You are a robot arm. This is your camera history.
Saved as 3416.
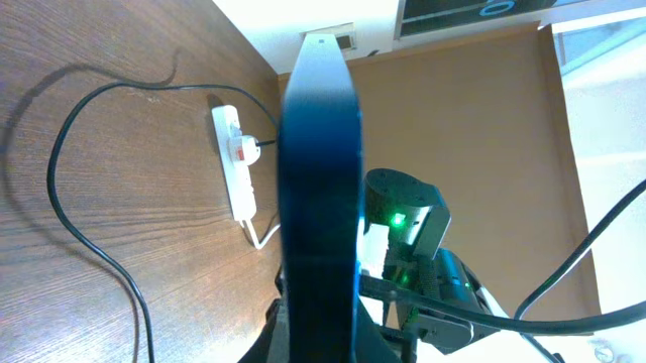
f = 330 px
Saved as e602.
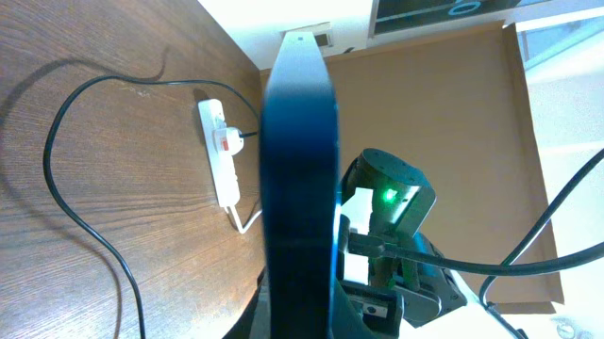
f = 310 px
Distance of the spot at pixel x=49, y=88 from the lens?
27.8 cm
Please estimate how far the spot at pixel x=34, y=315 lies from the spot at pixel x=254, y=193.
58.0 cm
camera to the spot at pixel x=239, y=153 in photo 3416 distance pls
55.5 cm
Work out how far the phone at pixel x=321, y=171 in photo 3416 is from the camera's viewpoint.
5.1 cm
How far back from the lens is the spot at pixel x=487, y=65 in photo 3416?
93.1 cm
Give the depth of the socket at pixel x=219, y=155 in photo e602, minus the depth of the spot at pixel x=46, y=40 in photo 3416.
29.6 cm
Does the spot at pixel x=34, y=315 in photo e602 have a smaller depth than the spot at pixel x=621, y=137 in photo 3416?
yes
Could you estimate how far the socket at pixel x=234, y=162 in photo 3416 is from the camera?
56.8 cm
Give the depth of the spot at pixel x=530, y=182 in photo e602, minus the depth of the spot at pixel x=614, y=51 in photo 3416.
-60.8 cm
